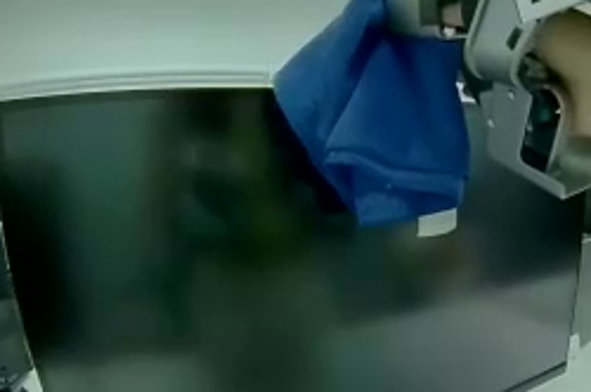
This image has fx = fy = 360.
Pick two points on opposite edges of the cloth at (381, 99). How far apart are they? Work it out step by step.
Physical size: about 16.8 cm
Edge pixels: (332, 23), (453, 212)
Size in pixels = sqrt((453 - 332)^2 + (212 - 23)^2) = 224 px
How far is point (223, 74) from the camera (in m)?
2.676
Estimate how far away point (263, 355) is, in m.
0.283
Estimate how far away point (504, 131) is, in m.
0.196
